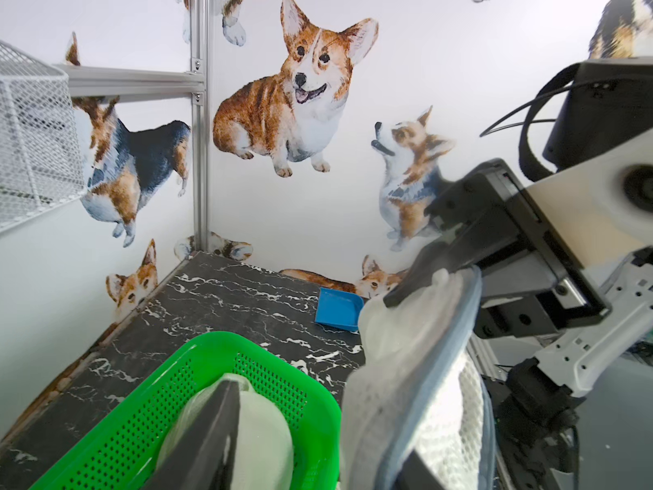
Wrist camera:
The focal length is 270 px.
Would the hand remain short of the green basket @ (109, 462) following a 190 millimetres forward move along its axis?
No
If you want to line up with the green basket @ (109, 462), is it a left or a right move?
Left
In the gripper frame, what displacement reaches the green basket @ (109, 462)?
220 millimetres to the left; 279 millimetres down; 116 millimetres forward
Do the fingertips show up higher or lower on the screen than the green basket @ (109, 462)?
Higher
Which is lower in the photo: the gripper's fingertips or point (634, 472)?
Point (634, 472)
